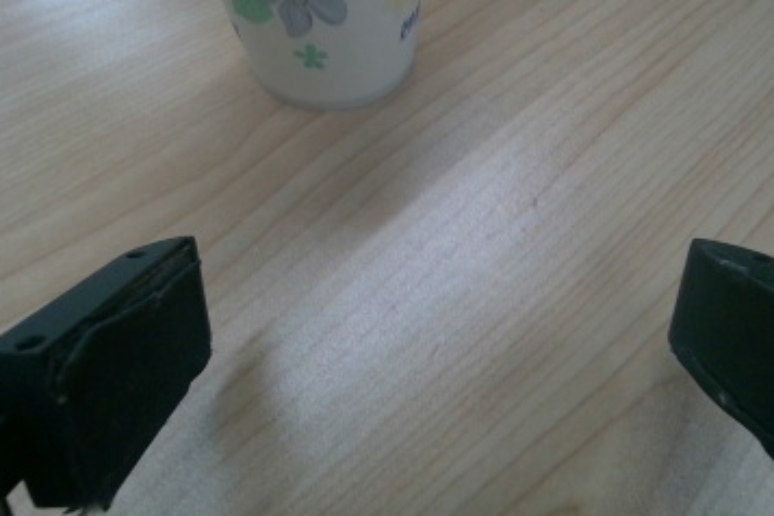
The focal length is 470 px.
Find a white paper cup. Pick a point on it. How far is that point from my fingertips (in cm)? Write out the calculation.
Where the fingertips would meet: at (451, 268), depth: about 11.2 cm
White paper cup: at (328, 48), depth: about 12.0 cm
Ahead = object depth - fingertip depth = 12.0 - 11.2 = 0.8 cm
Right of the fingertips: about -3.1 cm
Down from the fingertips: about -5.6 cm
Total distance = sqrt(ahead^2 + right^2 + down^2) = sqrt(0.8^2 + (-3.1)^2 + (-5.6)^2) = 6.5 cm
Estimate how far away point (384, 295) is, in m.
0.115
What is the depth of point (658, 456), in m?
0.099
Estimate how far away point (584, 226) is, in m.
0.125
